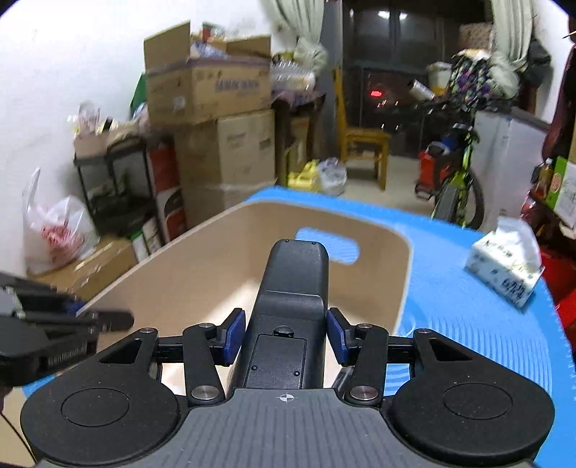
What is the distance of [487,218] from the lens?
1.14 meters

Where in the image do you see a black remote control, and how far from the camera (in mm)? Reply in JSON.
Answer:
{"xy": [293, 298], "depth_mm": 130}

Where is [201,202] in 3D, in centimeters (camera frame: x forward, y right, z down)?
(102.5, -34.0, -20.3)

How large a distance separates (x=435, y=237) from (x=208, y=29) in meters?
1.67

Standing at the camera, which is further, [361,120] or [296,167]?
[361,120]

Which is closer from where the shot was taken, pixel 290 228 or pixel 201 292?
pixel 201 292

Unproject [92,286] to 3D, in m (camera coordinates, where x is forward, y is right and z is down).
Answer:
(0.729, -0.653, 0.111)

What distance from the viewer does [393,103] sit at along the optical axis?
2464 millimetres

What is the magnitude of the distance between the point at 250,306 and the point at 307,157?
63.20 inches

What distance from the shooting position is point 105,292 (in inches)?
6.86

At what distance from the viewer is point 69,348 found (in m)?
0.10

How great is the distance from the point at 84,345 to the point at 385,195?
1.95 meters

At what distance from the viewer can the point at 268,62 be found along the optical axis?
92.7 centimetres

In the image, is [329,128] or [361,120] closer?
[329,128]

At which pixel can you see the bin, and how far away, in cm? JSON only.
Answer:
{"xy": [230, 247], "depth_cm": 30.8}

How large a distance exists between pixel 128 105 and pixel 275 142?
0.79 metres

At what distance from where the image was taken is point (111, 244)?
870 mm

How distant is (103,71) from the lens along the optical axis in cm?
81.2

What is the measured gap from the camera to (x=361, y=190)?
186.6 cm
